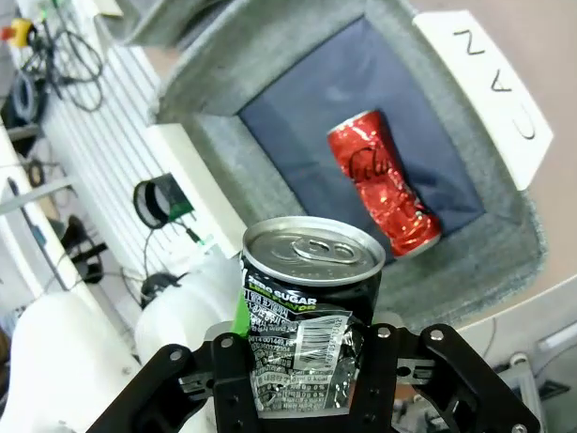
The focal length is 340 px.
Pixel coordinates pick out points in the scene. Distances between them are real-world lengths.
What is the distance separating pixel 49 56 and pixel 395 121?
2.612 feet

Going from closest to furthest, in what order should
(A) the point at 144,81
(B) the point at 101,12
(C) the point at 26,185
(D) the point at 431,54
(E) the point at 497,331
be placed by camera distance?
1. (D) the point at 431,54
2. (B) the point at 101,12
3. (A) the point at 144,81
4. (C) the point at 26,185
5. (E) the point at 497,331

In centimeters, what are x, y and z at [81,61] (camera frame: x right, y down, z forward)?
(-45.1, -33.8, 59.6)

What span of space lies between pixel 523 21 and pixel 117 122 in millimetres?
681

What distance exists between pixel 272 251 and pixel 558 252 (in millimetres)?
318

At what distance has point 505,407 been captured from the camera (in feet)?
0.22

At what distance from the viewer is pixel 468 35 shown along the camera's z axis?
0.647 feet

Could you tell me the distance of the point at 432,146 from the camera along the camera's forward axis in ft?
0.94

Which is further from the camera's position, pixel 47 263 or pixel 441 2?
pixel 47 263

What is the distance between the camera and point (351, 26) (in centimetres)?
27.4

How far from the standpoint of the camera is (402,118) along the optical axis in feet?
0.95

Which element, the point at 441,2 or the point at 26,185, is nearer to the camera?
the point at 441,2

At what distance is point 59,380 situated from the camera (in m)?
0.24

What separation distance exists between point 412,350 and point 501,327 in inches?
53.95

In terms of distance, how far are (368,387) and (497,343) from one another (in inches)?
56.95

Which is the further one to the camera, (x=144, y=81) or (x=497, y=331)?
(x=497, y=331)

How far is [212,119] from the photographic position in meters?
0.34

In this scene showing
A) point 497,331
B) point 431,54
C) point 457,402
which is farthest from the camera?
point 497,331

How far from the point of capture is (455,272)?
0.927ft

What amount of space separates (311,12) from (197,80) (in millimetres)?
119

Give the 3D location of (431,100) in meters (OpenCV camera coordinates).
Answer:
(0.125, -0.102, 0.271)

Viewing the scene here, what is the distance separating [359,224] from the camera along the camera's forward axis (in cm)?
33.8

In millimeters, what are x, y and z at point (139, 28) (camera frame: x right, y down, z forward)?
(-134, -169, 255)
